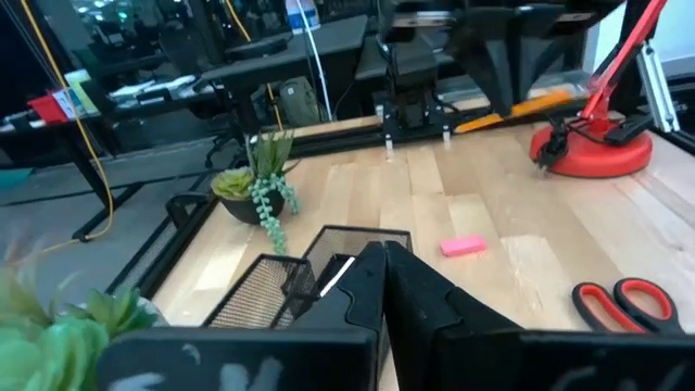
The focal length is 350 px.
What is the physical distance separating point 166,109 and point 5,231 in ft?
6.109

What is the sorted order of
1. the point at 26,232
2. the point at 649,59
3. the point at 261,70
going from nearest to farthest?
1. the point at 649,59
2. the point at 261,70
3. the point at 26,232

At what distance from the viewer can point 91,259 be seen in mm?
2032

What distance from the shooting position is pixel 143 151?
3.609 meters

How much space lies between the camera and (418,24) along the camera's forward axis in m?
0.272

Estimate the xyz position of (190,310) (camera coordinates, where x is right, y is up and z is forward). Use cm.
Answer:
(-18.5, -12.8, 40.5)

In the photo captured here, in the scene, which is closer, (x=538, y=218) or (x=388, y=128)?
(x=538, y=218)

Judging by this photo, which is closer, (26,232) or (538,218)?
(538,218)

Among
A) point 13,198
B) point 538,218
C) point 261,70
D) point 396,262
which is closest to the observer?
point 396,262

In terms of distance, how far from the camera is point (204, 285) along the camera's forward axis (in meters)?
0.439

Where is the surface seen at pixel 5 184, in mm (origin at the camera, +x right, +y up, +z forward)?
(-3469, 152, 3506)

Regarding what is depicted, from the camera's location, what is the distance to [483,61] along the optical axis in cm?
28.4

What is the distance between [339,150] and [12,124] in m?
2.390

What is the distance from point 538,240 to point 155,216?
8.057 ft

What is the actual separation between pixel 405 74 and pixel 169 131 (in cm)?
349.7

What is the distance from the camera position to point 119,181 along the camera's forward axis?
2998 mm

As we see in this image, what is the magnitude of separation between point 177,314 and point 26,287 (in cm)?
20.8

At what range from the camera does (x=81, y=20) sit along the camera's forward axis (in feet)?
10.341

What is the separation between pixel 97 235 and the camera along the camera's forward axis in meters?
2.268

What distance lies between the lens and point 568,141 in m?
0.481

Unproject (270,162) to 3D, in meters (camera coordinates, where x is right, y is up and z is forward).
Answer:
(-0.115, 0.053, 0.507)

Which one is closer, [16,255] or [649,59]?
[649,59]

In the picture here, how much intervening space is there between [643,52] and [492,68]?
0.439m
